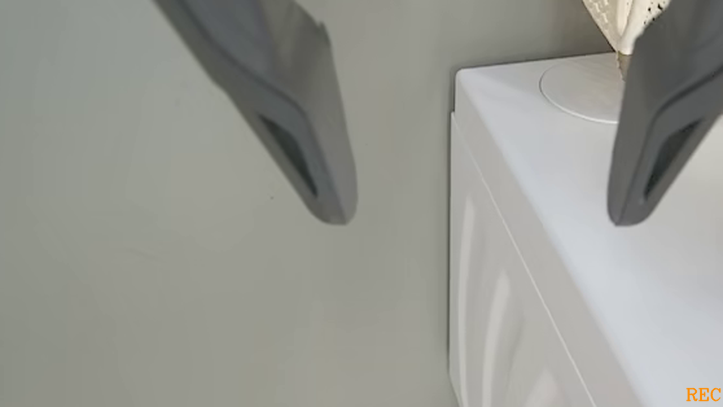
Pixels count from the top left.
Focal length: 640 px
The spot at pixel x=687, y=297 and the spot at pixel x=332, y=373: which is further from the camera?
spot at pixel x=332, y=373

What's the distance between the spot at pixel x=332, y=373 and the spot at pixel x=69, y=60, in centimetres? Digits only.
39.8

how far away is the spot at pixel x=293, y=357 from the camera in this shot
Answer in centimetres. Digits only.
68.8

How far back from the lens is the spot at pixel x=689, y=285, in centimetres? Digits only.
30.4

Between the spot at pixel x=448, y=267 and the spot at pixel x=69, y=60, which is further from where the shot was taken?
spot at pixel x=448, y=267

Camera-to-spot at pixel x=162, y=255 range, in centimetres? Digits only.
58.2

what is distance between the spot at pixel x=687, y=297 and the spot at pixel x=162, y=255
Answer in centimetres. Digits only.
43.4

